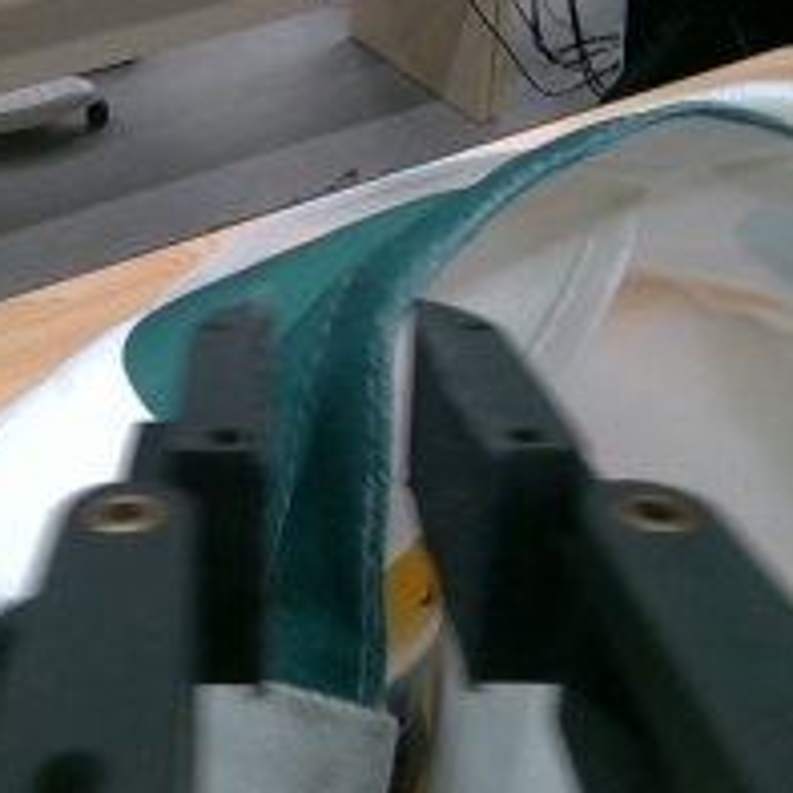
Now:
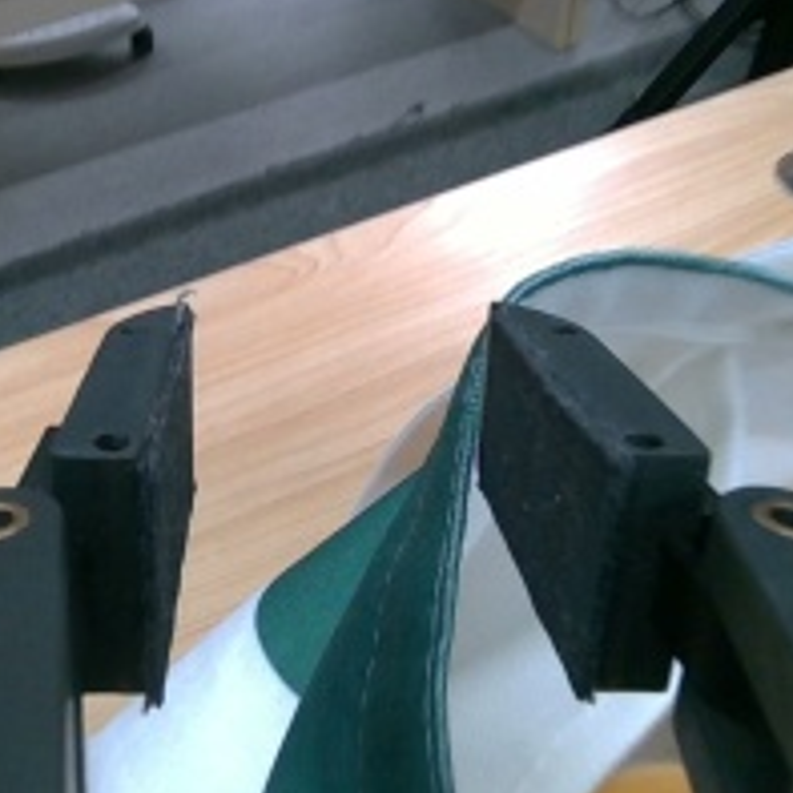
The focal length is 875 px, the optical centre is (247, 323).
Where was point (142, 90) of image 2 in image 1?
[97, 158]
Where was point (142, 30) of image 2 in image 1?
[98, 103]
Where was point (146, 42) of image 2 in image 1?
[102, 115]
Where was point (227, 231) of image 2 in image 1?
hidden
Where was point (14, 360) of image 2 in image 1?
out of view
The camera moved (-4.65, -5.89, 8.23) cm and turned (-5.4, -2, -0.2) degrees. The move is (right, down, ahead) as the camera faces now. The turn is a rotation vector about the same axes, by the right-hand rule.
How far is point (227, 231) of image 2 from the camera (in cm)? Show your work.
Match in image 1: hidden, so can't triangulate
Estimated depth ≈ 141.8 cm
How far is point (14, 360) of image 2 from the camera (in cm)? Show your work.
Match in image 1: out of view, so can't triangulate
Estimated depth ≈ 40.9 cm
